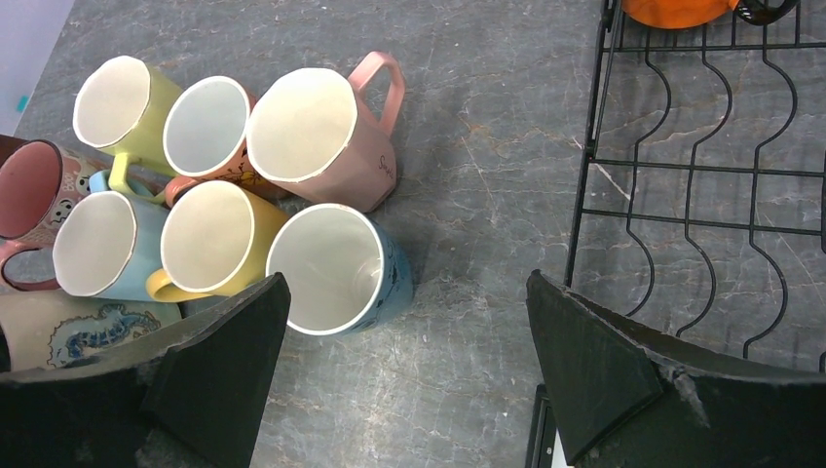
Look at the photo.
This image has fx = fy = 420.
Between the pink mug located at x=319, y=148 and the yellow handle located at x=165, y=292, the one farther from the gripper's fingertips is the yellow handle.
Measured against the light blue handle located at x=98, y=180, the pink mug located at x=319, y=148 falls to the right in the image.
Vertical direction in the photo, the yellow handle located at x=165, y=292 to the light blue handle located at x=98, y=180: up.
